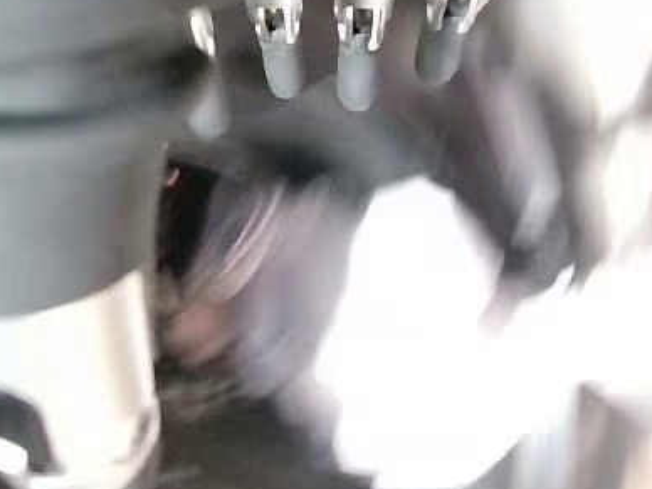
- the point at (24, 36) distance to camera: 4.6 cm.
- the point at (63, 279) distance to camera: 6.9 cm.
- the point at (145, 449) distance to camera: 10.7 cm.
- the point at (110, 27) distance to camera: 5.0 cm.
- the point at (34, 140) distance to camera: 5.3 cm.
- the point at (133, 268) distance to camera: 7.9 cm.
